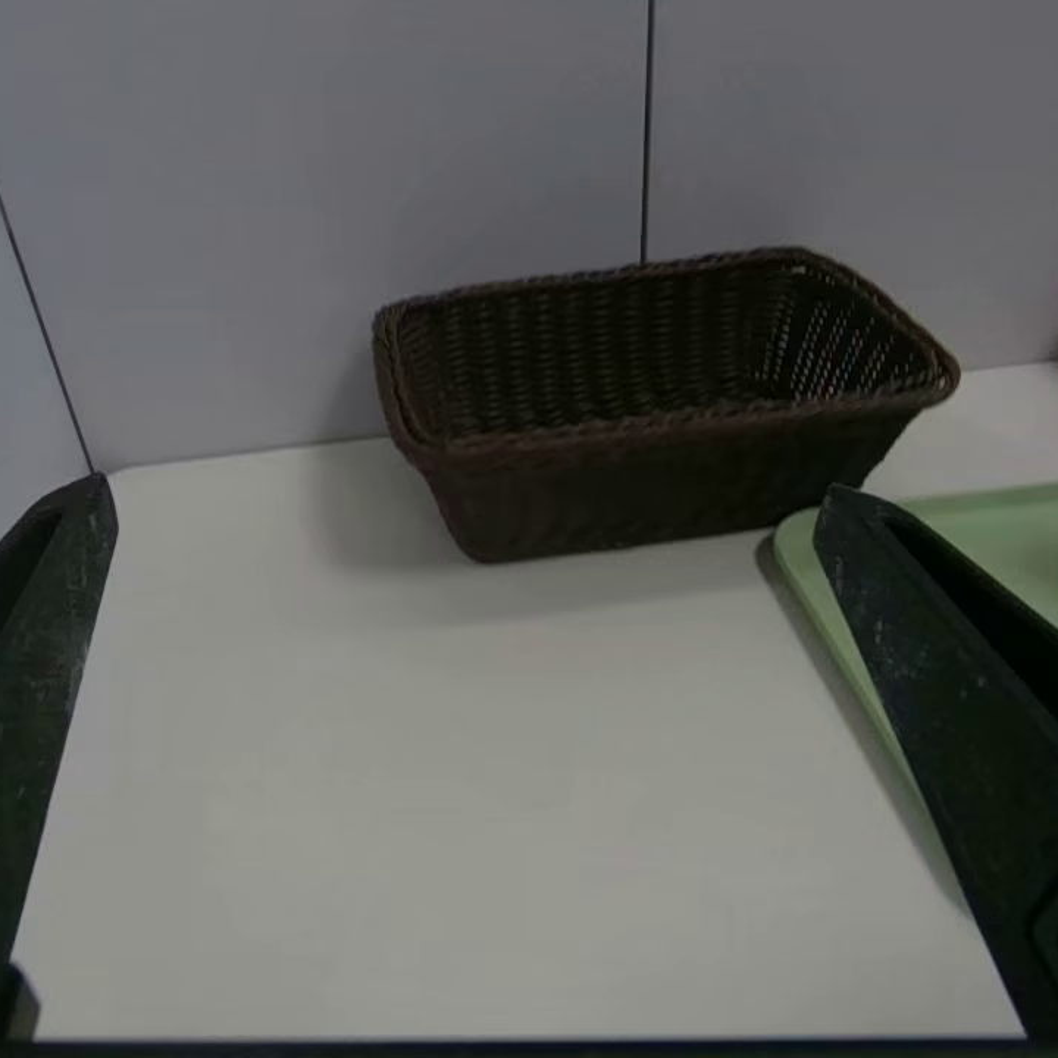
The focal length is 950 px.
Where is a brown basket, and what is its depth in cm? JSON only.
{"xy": [531, 394], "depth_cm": 64.3}
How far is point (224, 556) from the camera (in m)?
0.595
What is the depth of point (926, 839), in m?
0.375
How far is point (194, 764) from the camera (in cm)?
45.8
